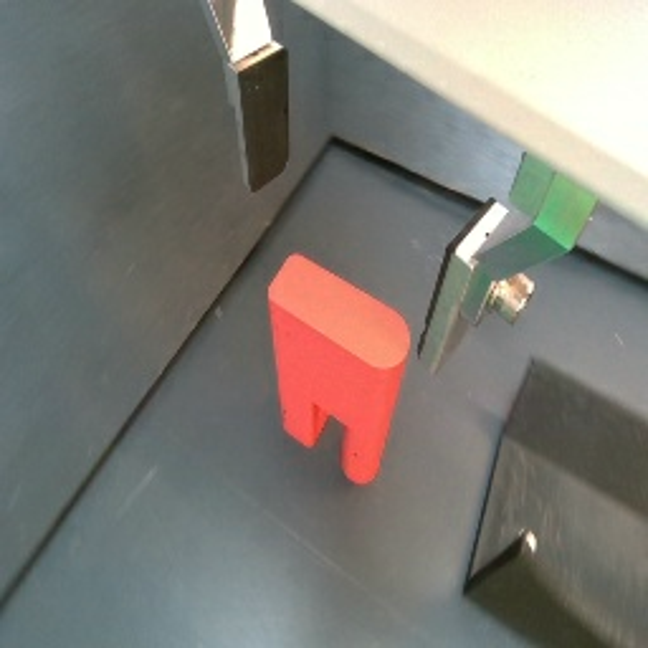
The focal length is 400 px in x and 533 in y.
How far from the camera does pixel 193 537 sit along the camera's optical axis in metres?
0.23

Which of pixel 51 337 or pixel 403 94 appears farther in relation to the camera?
pixel 403 94

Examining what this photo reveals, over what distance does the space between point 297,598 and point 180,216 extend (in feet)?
0.65

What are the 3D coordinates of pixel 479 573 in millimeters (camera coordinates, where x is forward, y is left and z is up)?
(192, -80, -91)

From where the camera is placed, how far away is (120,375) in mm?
246

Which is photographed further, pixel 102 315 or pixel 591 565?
pixel 102 315

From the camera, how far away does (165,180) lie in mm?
270

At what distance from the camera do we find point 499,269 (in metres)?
0.10

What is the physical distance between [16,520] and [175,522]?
0.08m

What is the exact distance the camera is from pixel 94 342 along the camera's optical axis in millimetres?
238

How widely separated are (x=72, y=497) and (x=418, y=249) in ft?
0.90

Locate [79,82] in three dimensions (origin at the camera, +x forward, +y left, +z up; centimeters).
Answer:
(23.9, 14.4, 11.2)

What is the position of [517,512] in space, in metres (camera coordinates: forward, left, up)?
(0.223, -0.114, -0.079)

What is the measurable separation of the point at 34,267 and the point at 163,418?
3.88 inches

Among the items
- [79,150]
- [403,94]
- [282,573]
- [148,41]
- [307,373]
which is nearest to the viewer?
[307,373]

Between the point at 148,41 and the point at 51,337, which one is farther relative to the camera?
the point at 148,41

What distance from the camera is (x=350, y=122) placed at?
36.9 centimetres

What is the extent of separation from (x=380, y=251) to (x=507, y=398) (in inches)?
4.93

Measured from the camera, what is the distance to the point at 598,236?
0.30 metres

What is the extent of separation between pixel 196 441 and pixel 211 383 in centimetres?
3.2

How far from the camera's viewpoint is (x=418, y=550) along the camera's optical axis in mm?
221

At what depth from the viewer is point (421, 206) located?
1.134 feet

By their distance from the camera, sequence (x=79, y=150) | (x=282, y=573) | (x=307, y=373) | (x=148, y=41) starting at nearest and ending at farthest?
(x=307, y=373)
(x=282, y=573)
(x=79, y=150)
(x=148, y=41)
